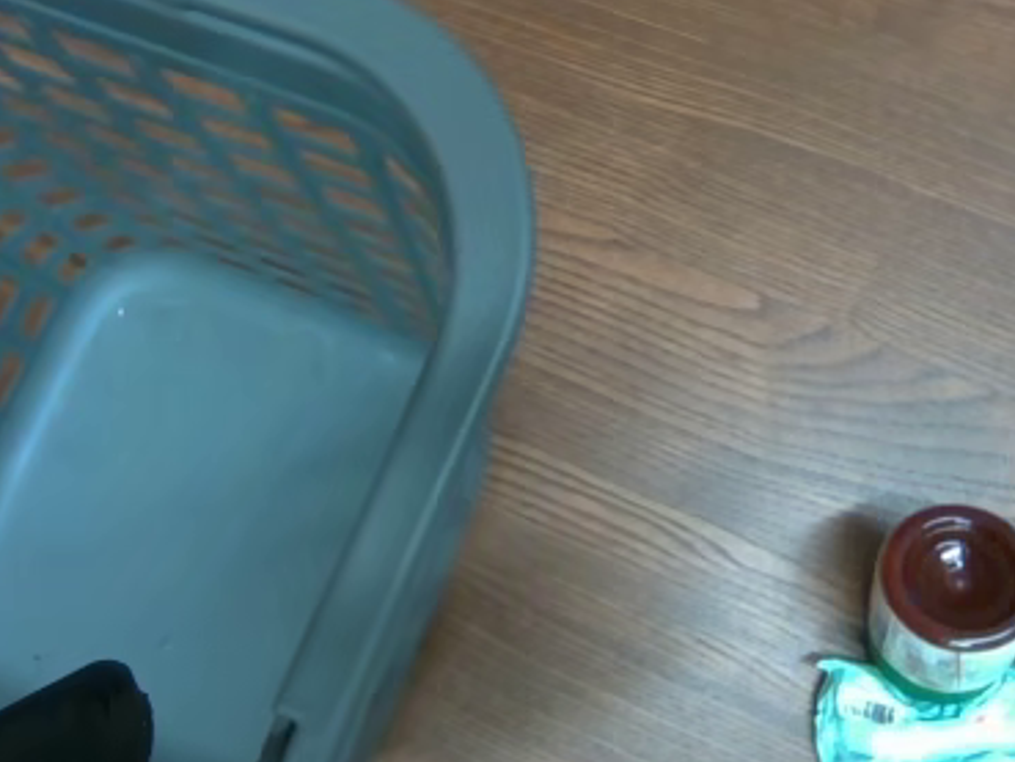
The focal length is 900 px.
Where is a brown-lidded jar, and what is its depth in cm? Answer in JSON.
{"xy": [958, 592], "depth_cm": 36.3}
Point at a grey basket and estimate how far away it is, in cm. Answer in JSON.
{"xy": [133, 218], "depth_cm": 42.1}
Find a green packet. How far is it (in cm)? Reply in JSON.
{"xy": [988, 749], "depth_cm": 40.8}
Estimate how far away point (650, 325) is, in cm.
47.7
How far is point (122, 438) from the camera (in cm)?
44.7
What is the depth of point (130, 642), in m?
0.430
